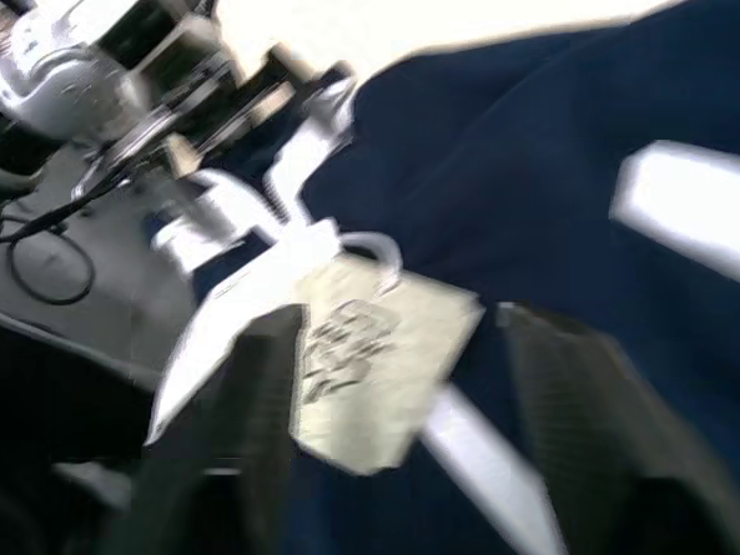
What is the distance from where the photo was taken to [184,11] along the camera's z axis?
0.769 ft

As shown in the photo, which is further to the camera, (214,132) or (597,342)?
(214,132)

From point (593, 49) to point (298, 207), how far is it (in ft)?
0.493

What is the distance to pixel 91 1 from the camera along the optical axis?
0.223 m

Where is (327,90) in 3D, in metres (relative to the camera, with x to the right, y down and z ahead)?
(-0.025, -0.110, 0.287)

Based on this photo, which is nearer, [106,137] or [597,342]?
[597,342]

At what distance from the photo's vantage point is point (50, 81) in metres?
0.239

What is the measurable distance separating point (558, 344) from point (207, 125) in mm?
272

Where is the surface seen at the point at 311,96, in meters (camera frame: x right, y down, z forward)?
(-0.035, -0.108, 0.291)

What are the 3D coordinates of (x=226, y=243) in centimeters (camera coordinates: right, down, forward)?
(-7.4, -1.7, 25.3)

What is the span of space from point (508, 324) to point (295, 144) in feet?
0.697

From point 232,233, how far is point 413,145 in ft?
0.338

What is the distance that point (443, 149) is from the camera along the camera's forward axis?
0.220 meters

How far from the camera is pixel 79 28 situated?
0.226m

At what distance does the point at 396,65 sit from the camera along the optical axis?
261 mm

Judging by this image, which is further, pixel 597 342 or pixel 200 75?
pixel 200 75

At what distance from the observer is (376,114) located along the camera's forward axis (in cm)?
25.6

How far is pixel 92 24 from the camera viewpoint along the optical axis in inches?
8.86

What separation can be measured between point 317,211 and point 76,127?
0.143m

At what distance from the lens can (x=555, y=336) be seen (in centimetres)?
7.9

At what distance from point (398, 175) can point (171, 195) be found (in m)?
0.126
